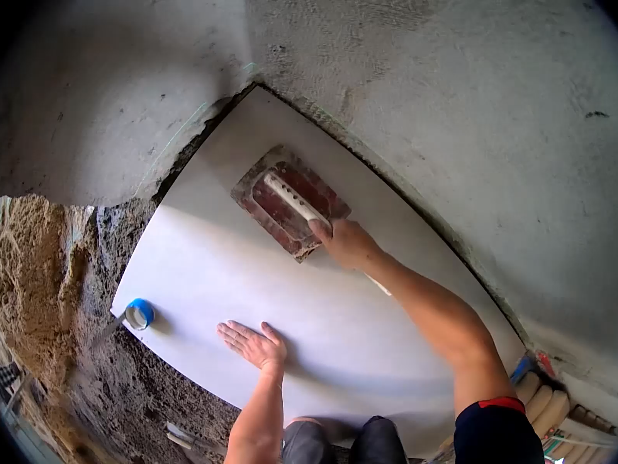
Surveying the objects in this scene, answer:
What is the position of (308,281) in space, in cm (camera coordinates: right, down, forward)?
(-0.1, 11.3, 53.1)

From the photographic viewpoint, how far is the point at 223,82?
38.5 centimetres

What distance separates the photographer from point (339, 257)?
1.276 ft

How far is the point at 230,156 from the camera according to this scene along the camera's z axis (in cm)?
54.5

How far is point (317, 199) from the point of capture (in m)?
0.464

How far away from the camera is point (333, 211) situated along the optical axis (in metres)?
0.481

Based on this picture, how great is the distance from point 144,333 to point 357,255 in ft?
1.944

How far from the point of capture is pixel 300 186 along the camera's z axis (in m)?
0.468

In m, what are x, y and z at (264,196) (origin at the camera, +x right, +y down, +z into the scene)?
(-0.089, -0.072, 0.469)

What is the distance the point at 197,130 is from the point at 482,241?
675 mm

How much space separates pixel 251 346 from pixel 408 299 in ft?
1.245

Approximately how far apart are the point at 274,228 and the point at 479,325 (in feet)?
1.343

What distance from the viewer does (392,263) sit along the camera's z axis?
0.356 m

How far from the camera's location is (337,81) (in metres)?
0.312

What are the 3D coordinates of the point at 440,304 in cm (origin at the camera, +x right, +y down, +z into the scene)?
(19.4, 10.8, 30.3)

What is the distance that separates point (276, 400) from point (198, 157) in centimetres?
57.9

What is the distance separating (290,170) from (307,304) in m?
0.300

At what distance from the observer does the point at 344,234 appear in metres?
0.396
